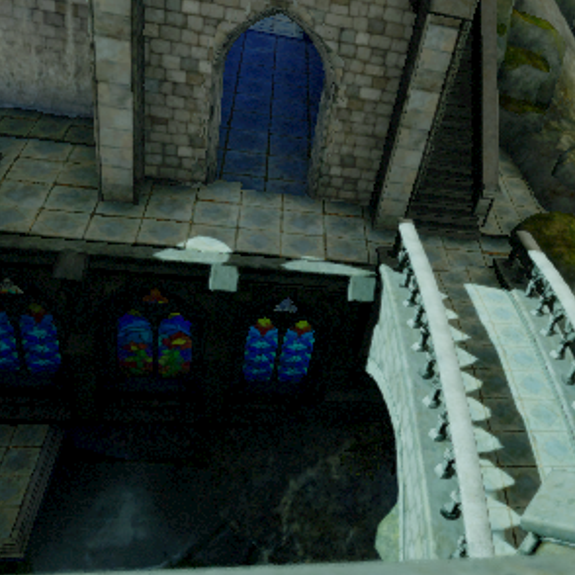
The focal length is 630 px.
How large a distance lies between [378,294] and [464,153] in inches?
195

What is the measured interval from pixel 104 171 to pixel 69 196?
119 cm

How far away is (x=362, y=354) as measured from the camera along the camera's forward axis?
55.7 ft

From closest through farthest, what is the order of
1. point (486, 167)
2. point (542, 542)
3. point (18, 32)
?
point (542, 542) → point (486, 167) → point (18, 32)

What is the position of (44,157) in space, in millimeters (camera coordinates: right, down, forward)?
(-5853, -3381, 17051)

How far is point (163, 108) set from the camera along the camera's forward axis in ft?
50.5

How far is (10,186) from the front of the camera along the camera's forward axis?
634 inches

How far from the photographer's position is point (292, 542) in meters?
17.0

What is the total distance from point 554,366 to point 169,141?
10.5 meters

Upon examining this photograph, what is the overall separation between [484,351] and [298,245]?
5259 mm

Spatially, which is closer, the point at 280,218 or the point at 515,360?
the point at 515,360

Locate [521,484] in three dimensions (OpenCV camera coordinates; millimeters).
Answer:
(4188, 3459, 10882)

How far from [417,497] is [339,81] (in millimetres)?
9387

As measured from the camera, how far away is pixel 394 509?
694 inches

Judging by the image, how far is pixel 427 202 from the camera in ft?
54.5

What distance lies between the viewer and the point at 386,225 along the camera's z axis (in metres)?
16.4

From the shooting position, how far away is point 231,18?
1380 cm

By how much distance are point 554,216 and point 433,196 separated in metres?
3.51

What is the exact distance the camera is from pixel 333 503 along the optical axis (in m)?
17.5

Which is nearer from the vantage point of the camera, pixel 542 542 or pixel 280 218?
pixel 542 542

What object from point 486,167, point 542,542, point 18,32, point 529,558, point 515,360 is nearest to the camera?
point 529,558

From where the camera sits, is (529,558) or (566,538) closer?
(529,558)

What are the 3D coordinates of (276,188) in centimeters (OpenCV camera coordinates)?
(-16, -275, 1725)
